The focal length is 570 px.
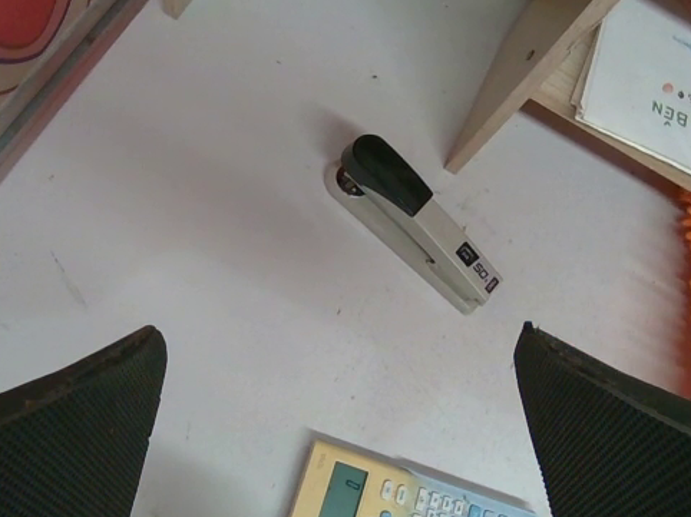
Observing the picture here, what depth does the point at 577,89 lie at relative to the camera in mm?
343

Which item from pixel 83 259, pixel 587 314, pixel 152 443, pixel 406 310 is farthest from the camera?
pixel 587 314

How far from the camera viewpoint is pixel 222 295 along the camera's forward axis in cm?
38.5

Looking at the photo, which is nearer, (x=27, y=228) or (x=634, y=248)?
(x=27, y=228)

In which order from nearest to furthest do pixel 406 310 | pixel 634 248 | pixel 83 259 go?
pixel 83 259 → pixel 406 310 → pixel 634 248

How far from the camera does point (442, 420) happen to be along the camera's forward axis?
39.5cm

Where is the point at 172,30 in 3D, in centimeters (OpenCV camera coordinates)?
(-13.4, -17.6, 43.7)

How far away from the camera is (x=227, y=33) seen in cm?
44.8

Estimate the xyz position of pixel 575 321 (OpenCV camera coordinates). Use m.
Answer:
(0.182, 0.050, 0.444)

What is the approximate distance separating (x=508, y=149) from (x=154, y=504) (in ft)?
1.239

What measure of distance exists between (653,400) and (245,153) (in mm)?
366

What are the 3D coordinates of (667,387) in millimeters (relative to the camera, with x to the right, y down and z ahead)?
(258, 104, 445)

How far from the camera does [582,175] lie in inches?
19.21

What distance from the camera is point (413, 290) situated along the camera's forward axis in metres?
0.419

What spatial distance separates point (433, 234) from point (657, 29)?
194 millimetres

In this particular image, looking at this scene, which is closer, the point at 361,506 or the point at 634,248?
the point at 361,506

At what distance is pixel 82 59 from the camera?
465 millimetres

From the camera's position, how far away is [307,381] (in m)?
0.381

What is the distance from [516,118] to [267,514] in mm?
372

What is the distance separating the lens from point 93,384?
0.107m

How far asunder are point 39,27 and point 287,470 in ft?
1.249

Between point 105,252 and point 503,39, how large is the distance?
1.264 ft
